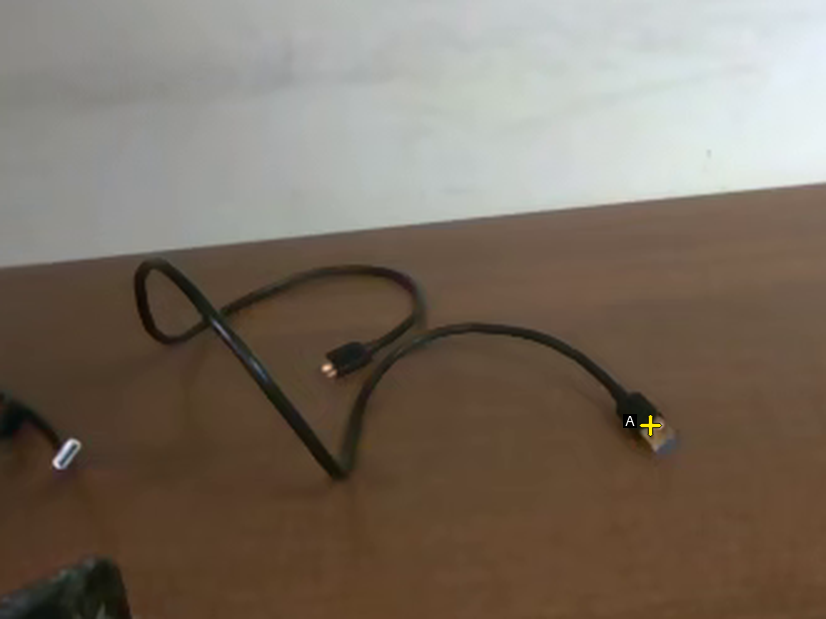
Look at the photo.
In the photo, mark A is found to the right of the gripper.
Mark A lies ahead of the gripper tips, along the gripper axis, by 248 millimetres.
